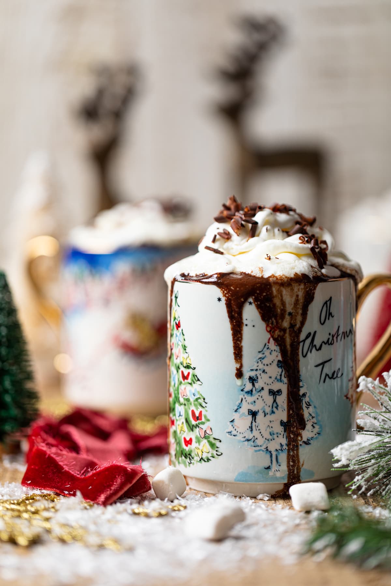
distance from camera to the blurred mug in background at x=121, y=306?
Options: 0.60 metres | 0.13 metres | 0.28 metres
0.60 metres

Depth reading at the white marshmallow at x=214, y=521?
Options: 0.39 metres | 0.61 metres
0.39 metres

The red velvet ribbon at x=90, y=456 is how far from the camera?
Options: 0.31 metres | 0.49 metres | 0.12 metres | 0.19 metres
0.49 metres

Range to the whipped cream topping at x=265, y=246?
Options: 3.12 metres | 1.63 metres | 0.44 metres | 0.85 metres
0.44 metres

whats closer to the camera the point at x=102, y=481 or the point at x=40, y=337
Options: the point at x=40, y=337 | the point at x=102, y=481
the point at x=102, y=481

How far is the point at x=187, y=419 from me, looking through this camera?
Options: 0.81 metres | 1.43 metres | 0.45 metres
0.45 metres

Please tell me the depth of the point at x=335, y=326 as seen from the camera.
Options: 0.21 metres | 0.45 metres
0.45 metres

